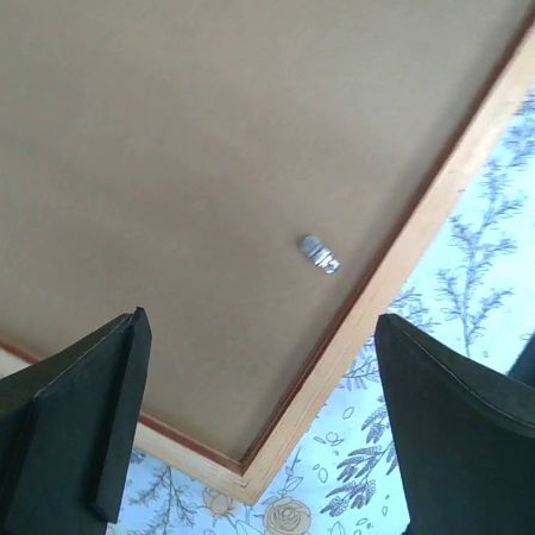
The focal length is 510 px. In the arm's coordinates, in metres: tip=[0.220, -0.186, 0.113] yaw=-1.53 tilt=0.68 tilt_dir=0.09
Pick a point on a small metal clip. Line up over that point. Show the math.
Small metal clip: at (314, 250)
Going straight down, the gripper lands at: (272, 257)
Gap right in the picture ~ 0.019 m
Gap up in the picture ~ 0.003 m
Picture right, in the arm's axes = (cos(yaw), sin(yaw)) = (cos(-1.53), sin(-1.53)) = (0.041, -0.999)
Picture up, in the arm's axes = (-sin(yaw), cos(yaw)) = (0.999, 0.041)
Move = gap right * picture right + gap up * picture up = 0.019 * (0.041, -0.999) + 0.003 * (0.999, 0.041) = (0.004, -0.019) m
Goal = tip + move = (0.220, -0.186) + (0.004, -0.019) = (0.224, -0.205) m
Distance to move = sqrt(0.004**2 + (-0.019)**2) = 0.019 m
Lined up to begin with (within 0.02 m)? 0.019 < 0.02, so yes
